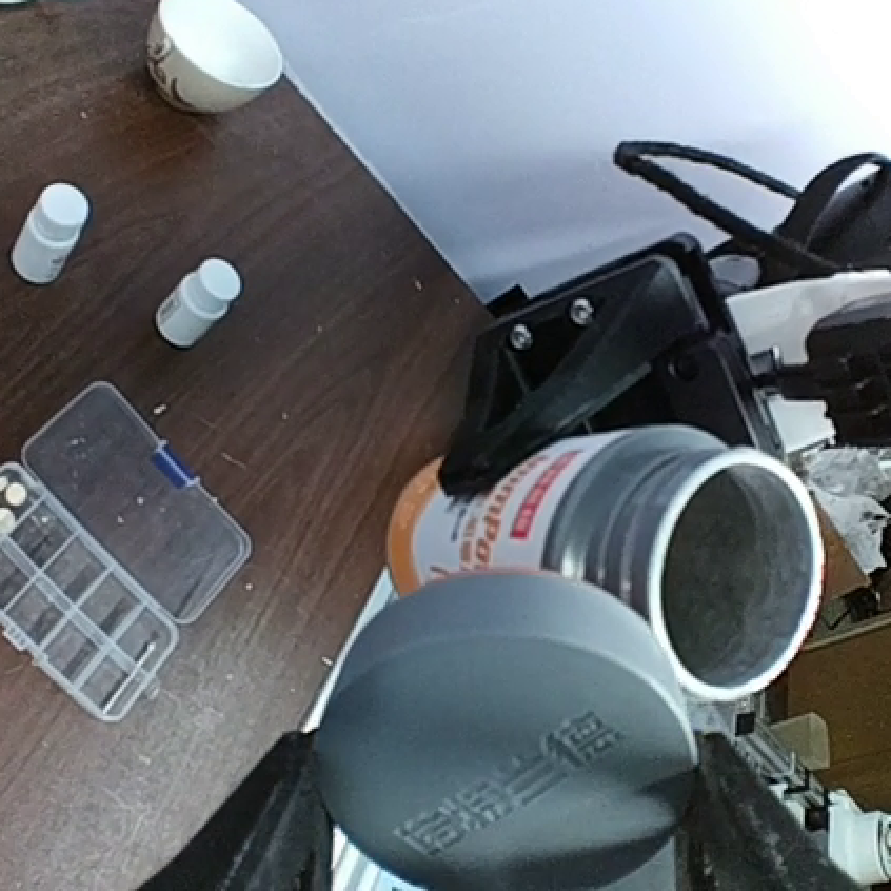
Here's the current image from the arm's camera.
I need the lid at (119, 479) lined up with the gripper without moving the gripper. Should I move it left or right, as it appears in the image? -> right
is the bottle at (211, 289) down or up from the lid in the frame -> up
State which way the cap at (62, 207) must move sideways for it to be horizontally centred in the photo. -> right
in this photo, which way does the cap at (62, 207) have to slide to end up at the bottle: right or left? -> right
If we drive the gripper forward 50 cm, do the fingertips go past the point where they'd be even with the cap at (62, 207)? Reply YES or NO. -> YES
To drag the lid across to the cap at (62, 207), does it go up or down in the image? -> up
